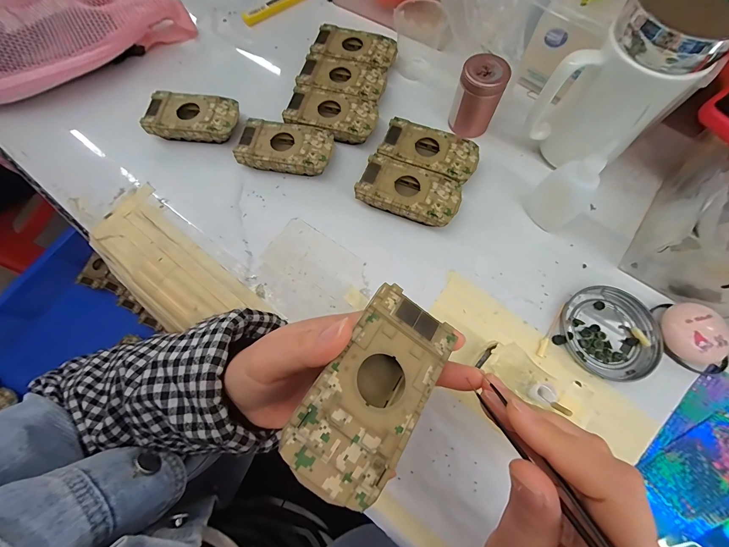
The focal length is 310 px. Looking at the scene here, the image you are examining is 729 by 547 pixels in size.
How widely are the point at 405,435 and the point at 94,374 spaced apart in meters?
0.271

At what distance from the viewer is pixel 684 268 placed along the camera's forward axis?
0.869 feet

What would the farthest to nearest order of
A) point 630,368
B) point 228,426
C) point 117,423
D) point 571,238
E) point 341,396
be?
1. point 571,238
2. point 630,368
3. point 117,423
4. point 228,426
5. point 341,396

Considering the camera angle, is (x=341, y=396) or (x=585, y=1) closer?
(x=341, y=396)

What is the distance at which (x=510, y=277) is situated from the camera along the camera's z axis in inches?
11.52

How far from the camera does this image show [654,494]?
0.760 feet

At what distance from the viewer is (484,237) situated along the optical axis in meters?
0.308

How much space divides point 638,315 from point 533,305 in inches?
3.57

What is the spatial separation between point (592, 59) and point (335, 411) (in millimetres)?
314

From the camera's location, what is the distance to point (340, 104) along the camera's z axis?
33.5cm

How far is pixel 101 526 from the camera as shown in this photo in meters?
0.179

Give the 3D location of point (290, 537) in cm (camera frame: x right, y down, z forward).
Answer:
(-7.7, 27.4, 32.3)

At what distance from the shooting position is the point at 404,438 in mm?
143

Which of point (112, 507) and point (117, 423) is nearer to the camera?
point (112, 507)

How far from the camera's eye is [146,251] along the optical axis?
0.300 metres

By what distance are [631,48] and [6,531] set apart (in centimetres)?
48.5

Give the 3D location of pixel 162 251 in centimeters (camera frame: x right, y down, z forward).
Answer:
(-19.5, -2.1, 30.1)

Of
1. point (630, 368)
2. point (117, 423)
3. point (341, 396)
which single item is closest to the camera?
point (341, 396)

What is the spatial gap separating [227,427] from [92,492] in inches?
3.50

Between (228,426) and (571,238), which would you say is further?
(571,238)

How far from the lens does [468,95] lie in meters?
0.307

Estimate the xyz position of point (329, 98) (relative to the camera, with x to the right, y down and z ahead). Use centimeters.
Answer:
(-3.9, -19.2, 34.1)

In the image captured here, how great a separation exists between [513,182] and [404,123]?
0.424ft
